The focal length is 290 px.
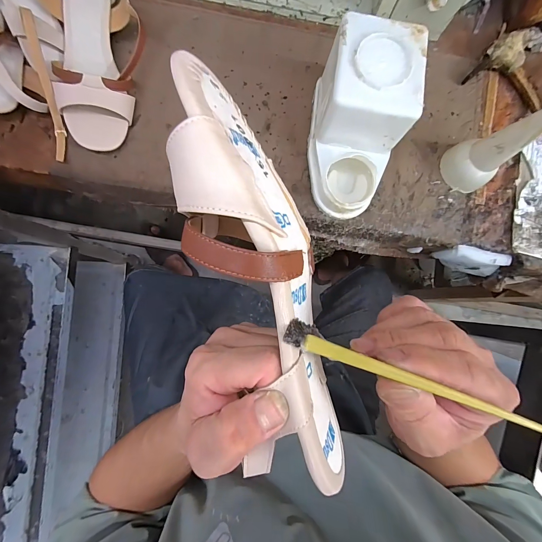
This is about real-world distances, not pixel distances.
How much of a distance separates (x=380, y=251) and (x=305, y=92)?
0.282m

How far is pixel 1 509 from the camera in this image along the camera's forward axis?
562 millimetres

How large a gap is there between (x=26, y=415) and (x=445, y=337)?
2.511 ft

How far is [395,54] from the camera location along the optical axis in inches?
12.37

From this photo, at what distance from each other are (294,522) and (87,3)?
624 mm

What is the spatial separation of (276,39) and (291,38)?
0.078 feet

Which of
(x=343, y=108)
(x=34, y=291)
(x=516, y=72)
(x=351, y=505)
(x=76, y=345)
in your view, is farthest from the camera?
(x=76, y=345)

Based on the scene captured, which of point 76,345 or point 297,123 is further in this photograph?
point 76,345

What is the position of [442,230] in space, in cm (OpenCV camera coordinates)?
(24.7, -5.8, 42.0)

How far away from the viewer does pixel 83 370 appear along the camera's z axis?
2.816ft

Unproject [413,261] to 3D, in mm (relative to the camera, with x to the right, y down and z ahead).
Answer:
(549, -38, 1116)

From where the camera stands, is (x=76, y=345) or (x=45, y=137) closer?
(x=45, y=137)

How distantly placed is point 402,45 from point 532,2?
29.2cm

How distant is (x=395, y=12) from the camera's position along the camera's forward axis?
0.415 m

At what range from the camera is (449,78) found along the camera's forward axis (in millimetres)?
446

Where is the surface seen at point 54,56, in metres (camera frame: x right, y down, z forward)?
(-0.290, -0.287, 0.389)

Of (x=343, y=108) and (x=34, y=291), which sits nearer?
(x=343, y=108)

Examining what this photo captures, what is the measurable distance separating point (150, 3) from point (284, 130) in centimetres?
27.1

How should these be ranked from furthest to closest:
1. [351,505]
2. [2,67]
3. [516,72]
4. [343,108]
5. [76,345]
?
1. [76,345]
2. [516,72]
3. [2,67]
4. [343,108]
5. [351,505]

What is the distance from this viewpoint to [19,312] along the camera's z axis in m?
0.598

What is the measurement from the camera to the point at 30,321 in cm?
59.6

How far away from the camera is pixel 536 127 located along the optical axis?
317mm

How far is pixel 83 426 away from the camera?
33.18 inches
